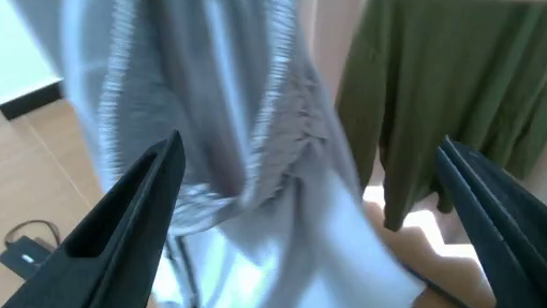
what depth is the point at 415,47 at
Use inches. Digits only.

21.3

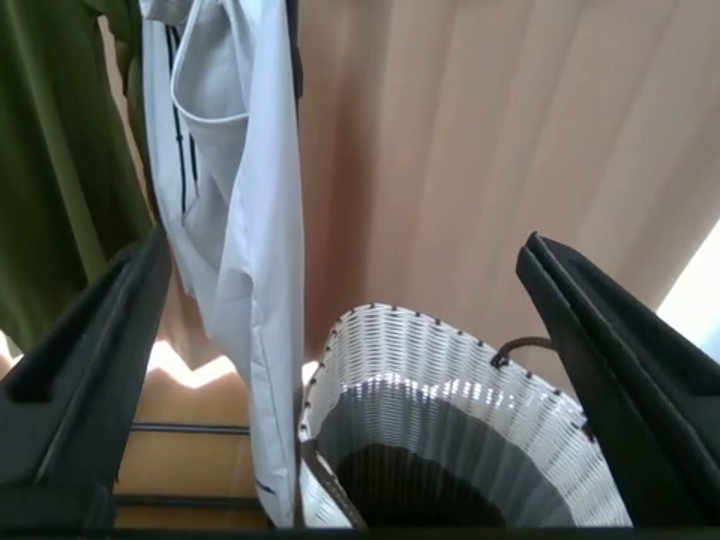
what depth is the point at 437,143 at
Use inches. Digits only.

35.0

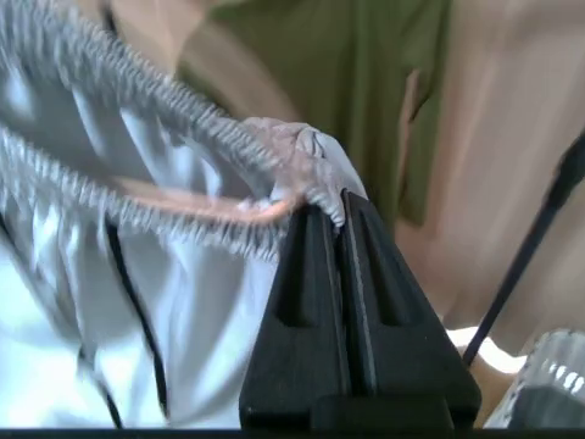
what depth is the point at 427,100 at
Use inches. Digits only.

23.3

